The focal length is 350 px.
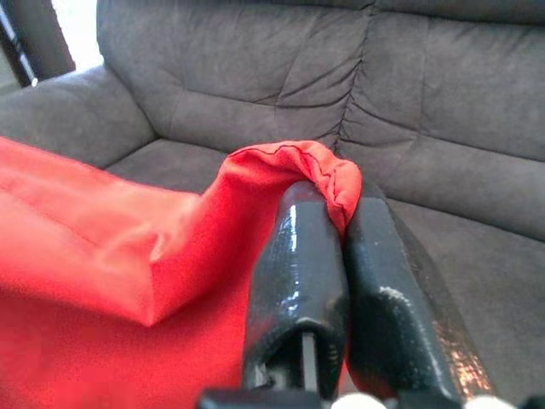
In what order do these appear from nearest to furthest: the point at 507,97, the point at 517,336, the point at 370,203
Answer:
the point at 370,203, the point at 517,336, the point at 507,97

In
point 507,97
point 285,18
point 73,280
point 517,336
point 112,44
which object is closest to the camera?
point 73,280

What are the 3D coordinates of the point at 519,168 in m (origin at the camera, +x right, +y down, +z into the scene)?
(0.387, -0.049, 0.536)

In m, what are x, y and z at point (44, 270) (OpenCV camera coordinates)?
(-0.063, 0.020, 0.094)

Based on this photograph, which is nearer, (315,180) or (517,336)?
(315,180)

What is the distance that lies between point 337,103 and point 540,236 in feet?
1.324

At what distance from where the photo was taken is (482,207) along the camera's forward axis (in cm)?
56.5

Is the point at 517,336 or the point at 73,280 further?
the point at 517,336

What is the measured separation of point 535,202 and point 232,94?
1.875ft

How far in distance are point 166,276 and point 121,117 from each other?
0.790 meters

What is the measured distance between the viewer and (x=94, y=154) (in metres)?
0.717

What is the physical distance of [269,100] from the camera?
69.1cm

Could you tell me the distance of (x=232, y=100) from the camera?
0.717m

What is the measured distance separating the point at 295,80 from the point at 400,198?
299 mm

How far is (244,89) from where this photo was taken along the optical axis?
698 mm

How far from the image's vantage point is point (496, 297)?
449 millimetres

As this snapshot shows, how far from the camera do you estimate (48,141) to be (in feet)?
2.145

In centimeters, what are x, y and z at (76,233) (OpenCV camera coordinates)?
(-6.5, 1.1, 11.3)

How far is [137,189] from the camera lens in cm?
16.5

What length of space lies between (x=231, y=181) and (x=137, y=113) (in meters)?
0.813

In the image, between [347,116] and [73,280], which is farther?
[347,116]

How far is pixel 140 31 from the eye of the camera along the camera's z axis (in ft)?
2.463

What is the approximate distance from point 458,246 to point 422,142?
0.185m
